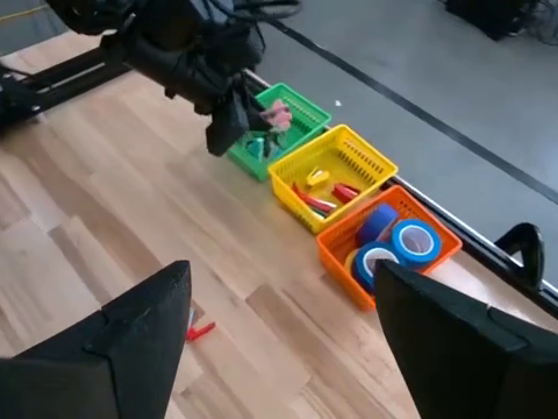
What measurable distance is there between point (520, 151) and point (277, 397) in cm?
198.5

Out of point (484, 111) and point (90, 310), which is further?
point (484, 111)

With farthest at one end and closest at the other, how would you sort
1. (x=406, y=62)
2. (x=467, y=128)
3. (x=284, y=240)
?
(x=406, y=62), (x=467, y=128), (x=284, y=240)

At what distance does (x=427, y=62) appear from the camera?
2.281 m

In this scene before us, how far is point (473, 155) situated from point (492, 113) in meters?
0.375

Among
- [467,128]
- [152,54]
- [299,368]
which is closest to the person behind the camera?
[152,54]

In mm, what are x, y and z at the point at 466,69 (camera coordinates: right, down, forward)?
(1098, -823, 2281)

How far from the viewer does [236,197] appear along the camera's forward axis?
55.6 centimetres

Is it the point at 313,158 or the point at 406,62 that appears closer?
the point at 313,158

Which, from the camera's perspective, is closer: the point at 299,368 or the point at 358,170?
the point at 299,368

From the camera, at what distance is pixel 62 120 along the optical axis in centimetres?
60.5

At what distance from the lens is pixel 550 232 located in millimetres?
1661

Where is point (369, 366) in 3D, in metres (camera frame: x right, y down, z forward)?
(0.103, 0.181, 0.442)

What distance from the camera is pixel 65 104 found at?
24.68 inches

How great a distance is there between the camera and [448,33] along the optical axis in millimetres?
2480

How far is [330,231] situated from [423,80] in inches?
78.95

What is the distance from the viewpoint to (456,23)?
2551mm

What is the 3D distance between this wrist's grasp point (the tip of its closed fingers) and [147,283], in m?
0.041

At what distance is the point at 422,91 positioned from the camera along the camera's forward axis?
83.54 inches

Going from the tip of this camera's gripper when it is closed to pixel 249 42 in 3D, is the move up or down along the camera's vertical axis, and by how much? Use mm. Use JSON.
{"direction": "up", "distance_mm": 200}

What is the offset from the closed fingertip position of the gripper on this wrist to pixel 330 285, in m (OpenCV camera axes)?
(0.063, 0.080, 0.384)

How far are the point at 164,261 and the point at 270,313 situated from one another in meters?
0.153

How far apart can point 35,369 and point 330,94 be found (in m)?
2.105

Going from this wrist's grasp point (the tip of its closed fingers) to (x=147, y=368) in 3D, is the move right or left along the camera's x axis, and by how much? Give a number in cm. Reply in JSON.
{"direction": "left", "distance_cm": 2.8}

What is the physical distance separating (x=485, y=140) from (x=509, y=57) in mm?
823

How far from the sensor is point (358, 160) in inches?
23.04

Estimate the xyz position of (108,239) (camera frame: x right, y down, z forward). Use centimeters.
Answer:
(-23.0, 4.0, 49.4)
